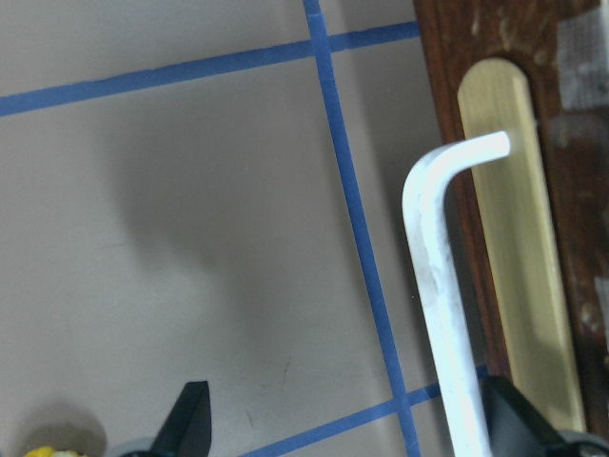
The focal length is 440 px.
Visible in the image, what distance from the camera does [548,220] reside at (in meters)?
0.132

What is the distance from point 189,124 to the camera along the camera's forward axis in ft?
0.826

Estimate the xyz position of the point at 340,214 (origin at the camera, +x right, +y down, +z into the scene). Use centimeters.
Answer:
(2.1, -1.0, 27.7)

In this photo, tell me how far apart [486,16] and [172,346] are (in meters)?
0.228

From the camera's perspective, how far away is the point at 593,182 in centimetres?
11.7

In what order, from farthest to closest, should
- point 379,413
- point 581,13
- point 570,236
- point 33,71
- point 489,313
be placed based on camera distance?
1. point 379,413
2. point 33,71
3. point 489,313
4. point 570,236
5. point 581,13

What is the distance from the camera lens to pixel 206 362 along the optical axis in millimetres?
266

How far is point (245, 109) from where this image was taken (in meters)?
0.258

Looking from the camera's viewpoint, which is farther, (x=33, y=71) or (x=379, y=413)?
(x=379, y=413)

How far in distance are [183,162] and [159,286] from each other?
73mm

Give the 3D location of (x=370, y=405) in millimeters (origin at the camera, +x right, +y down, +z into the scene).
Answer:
(42, 117, 294)

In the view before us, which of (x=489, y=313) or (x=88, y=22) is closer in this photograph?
(x=489, y=313)

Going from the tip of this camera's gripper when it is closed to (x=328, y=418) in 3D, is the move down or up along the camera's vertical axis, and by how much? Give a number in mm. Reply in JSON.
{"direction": "down", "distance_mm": 65}

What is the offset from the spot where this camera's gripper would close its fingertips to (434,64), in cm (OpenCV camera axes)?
(3.5, -12.0, 0.5)

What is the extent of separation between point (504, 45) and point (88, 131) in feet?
0.684

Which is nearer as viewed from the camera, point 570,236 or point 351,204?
point 570,236

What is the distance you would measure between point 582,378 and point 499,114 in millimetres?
87

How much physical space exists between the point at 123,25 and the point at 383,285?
21.6 centimetres

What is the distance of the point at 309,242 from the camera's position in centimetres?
27.4

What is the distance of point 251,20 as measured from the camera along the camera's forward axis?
0.836ft

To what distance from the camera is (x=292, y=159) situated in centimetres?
26.7

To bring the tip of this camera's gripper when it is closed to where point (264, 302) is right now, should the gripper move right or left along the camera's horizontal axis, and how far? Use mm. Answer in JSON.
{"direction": "left", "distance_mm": 39}

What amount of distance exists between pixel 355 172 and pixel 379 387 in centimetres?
14.4

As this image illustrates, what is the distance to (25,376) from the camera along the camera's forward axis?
243 mm

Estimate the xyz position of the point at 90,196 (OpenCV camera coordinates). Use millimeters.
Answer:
(-119, -19, 243)

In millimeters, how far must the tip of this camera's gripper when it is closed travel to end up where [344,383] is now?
136

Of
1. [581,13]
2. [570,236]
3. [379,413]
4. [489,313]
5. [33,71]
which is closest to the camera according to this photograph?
[581,13]
